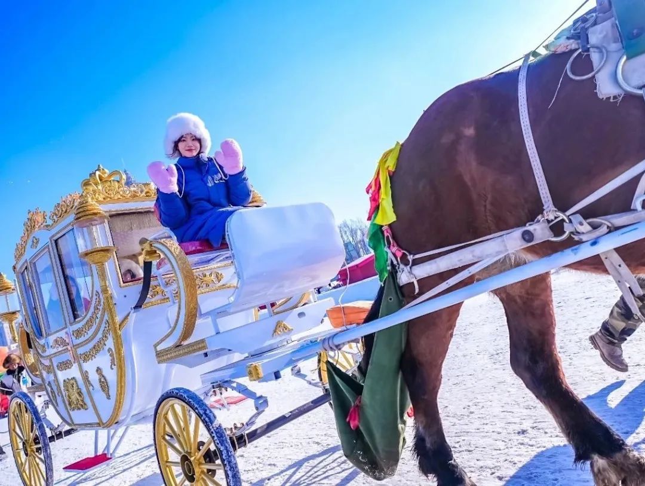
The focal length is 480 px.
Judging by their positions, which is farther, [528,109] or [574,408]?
[574,408]

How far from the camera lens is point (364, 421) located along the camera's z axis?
205 centimetres

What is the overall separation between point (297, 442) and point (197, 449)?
123 cm

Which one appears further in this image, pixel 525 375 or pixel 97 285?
pixel 97 285

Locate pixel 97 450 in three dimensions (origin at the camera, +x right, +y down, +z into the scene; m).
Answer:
(-1.67, 1.54, 3.57)

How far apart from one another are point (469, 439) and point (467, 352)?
6.79 feet

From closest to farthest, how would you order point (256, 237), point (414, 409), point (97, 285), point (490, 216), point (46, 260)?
1. point (490, 216)
2. point (414, 409)
3. point (256, 237)
4. point (97, 285)
5. point (46, 260)

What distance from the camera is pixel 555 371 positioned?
2.11 m

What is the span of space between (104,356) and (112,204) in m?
1.17

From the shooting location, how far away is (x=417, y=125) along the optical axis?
6.18 ft

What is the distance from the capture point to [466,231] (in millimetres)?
1785

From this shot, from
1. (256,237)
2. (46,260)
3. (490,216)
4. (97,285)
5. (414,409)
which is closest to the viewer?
(490,216)

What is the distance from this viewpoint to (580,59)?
1451 millimetres

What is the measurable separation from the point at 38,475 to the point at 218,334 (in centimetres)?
247

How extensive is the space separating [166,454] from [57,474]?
2.76 metres

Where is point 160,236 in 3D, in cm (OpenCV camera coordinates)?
(-109, -4, 325)

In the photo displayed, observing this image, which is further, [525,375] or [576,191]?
[525,375]

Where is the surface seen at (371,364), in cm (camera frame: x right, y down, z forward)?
(20, 50, 200)

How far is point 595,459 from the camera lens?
72.5 inches

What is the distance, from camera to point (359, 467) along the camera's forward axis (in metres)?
2.10

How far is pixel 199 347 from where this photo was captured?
2562mm

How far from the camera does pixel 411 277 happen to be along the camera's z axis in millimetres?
1893

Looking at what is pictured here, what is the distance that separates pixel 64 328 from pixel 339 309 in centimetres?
226
